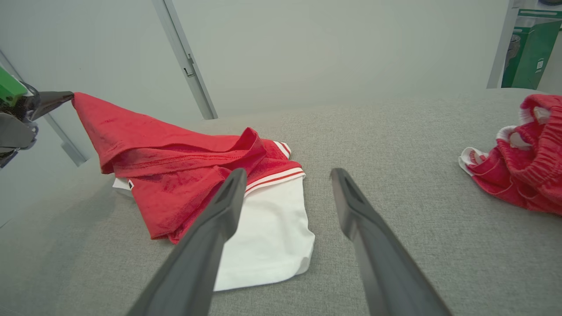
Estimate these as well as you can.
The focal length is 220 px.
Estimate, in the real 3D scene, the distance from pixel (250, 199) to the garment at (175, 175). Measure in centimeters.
Approximately 9.5 centimetres

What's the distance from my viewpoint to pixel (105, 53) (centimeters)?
Approximately 78.3 centimetres

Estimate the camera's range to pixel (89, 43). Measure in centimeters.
Approximately 76.5 centimetres

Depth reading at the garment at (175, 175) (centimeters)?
Approximately 25.5 centimetres

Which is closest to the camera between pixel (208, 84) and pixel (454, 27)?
Pixel (454, 27)

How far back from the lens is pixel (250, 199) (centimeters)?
Approximately 24.5 centimetres

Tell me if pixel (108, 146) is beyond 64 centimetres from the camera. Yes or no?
No

